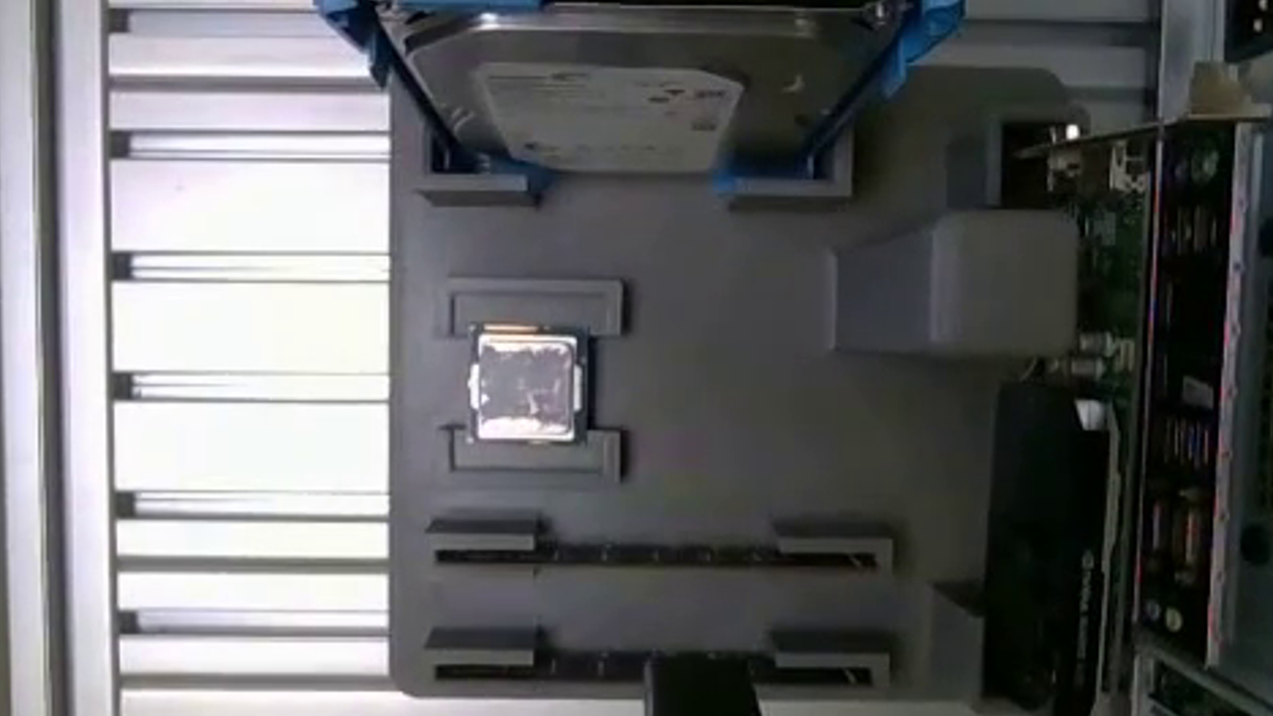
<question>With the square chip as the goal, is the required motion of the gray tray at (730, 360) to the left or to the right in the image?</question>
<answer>Left</answer>
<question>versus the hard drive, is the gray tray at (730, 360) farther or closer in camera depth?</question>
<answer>Farther</answer>
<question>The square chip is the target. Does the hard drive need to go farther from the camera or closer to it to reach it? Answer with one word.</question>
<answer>Farther</answer>
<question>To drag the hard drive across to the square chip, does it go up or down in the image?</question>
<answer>Down</answer>
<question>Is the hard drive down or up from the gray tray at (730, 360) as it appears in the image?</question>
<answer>Up</answer>
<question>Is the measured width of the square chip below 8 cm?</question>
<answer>Yes</answer>
